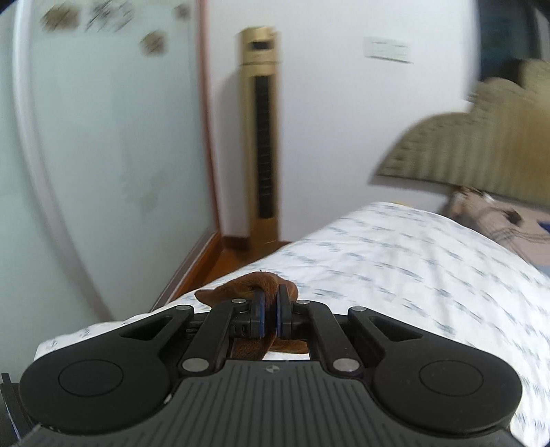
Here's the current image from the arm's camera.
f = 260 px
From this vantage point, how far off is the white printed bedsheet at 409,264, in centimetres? 45 centimetres
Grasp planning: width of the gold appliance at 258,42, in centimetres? 12 centimetres
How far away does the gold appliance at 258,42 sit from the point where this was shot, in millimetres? 656 millimetres
